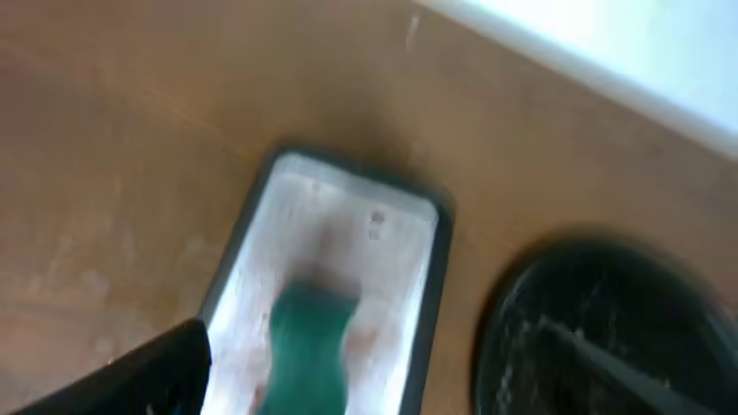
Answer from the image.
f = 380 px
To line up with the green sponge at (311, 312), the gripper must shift left.
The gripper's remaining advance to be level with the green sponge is 171 mm.
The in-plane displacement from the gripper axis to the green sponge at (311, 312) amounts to 50 mm to the left and 144 mm down.
